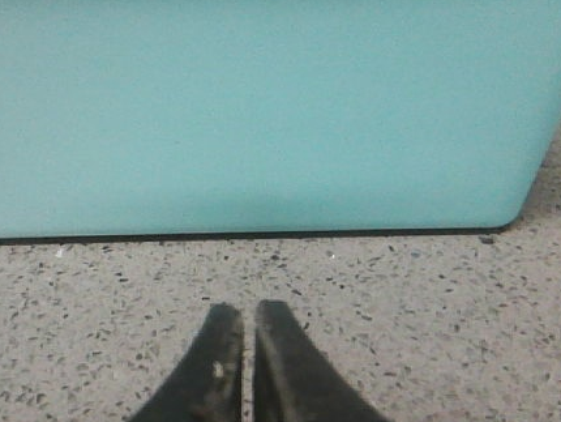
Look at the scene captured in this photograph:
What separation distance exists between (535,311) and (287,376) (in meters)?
0.137

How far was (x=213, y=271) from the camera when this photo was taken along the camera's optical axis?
0.205 meters

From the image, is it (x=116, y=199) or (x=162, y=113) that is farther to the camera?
(x=116, y=199)

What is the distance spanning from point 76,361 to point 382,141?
0.107 metres

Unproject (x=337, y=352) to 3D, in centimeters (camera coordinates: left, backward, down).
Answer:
(-1.6, -18.2, 3.9)

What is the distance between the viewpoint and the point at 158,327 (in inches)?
7.31

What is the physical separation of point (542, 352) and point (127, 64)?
13.9 centimetres

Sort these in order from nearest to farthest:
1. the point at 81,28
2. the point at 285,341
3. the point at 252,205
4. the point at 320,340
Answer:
the point at 285,341, the point at 81,28, the point at 320,340, the point at 252,205

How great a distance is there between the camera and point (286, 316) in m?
0.106

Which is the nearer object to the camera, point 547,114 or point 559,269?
point 547,114

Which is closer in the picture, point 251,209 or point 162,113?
point 162,113

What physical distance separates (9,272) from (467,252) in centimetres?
14.8

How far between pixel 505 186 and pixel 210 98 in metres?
0.098

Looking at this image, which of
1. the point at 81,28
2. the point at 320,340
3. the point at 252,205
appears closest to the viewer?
the point at 81,28

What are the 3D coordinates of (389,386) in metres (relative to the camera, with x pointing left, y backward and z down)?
(-0.029, -0.174, 0.046)

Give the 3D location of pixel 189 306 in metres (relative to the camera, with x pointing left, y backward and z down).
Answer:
(0.027, -0.193, 0.029)

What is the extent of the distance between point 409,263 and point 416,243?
10 millimetres

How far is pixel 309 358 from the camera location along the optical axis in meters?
0.091

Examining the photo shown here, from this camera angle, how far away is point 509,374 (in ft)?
0.588

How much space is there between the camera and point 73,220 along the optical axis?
8.02 inches

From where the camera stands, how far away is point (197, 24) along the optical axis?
163 millimetres

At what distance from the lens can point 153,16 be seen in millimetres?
161

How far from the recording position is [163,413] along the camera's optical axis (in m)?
0.075
